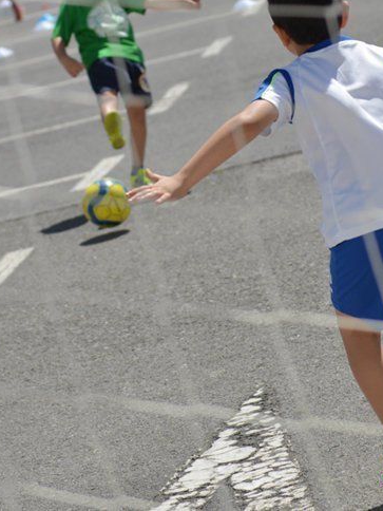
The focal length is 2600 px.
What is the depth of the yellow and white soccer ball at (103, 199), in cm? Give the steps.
Endpoints: (81, 202), (129, 202)
Actual size ≈ 25.8 cm
Size in the image = 129 - 81 = 48 px
Depth = focal length · actual size / size in the image = 2600 · 25.8 / 48 = 1397.5 cm
